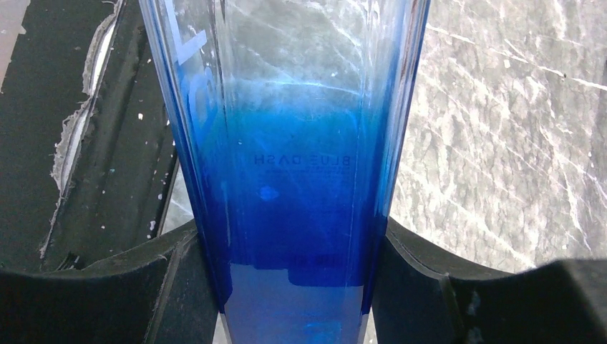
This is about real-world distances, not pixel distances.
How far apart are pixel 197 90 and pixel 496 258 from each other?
0.957 feet

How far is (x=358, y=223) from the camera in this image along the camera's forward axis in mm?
92

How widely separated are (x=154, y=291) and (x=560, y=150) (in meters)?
0.354

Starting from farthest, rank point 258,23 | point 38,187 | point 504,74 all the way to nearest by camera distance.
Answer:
1. point 504,74
2. point 38,187
3. point 258,23

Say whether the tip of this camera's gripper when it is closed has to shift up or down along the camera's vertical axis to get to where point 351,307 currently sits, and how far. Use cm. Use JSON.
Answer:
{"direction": "down", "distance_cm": 2.9}

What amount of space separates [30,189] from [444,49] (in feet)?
1.097

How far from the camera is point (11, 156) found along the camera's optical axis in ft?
0.665

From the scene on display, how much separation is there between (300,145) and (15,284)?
5.8 centimetres

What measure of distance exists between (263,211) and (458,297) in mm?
55

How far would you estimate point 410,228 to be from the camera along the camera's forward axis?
0.845 feet

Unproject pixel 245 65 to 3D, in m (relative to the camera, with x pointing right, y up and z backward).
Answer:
(-0.014, 0.024, -0.070)

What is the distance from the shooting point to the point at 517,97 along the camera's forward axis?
286mm

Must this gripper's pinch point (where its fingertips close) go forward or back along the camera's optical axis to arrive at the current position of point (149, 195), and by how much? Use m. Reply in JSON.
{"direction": "forward", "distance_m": 0.071}

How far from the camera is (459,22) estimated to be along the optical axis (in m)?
0.278

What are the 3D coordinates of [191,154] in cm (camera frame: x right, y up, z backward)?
(-3.1, 0.4, -8.2)

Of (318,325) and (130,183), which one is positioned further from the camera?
(130,183)

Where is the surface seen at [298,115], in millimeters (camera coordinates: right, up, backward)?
(-3, 14, -76)

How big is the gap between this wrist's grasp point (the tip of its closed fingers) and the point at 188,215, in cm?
11.3

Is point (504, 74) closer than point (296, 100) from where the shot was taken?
No

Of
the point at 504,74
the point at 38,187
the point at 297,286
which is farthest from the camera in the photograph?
the point at 504,74

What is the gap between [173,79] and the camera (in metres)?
0.072

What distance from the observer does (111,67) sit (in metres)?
0.219

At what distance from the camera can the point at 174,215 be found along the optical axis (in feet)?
0.734

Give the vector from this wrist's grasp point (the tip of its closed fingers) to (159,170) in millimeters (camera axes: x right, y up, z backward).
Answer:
(-102, 19, -74)

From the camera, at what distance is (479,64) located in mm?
280

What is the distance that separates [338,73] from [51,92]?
0.755ft

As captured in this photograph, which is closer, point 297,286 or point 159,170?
point 297,286
